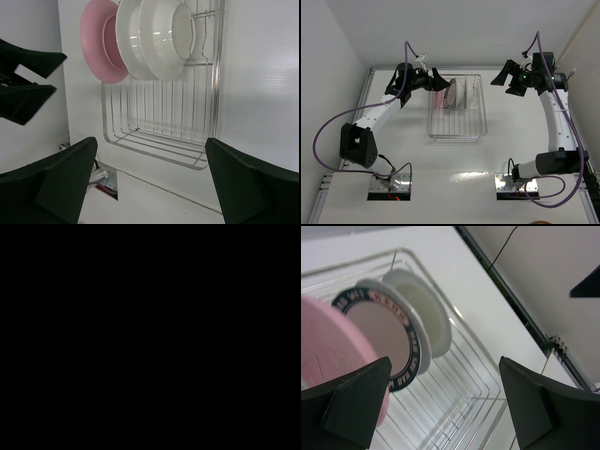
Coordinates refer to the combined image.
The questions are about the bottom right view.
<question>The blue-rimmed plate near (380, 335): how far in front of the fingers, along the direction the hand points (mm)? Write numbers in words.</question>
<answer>one hundred eleven millimetres</answer>
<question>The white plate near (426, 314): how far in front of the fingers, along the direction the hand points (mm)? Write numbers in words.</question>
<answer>one hundred forty-seven millimetres</answer>
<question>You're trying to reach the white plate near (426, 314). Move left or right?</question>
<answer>left</answer>
